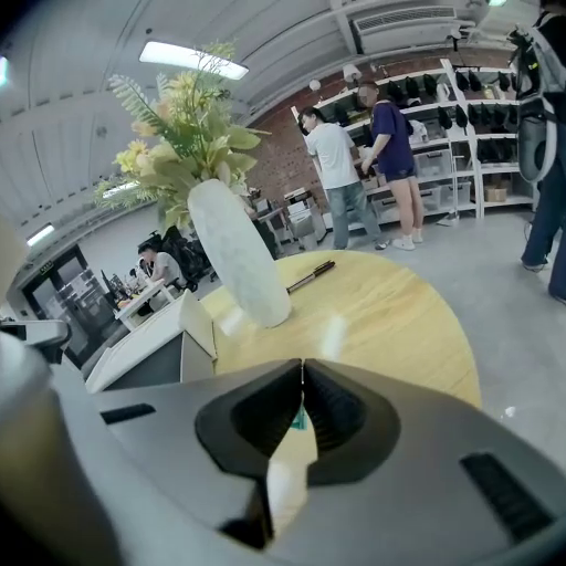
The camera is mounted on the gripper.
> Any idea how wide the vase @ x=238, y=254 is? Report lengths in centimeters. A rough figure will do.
Approximately 7 cm.
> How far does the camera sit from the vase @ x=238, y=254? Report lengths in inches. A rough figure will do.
Maybe 7 in.
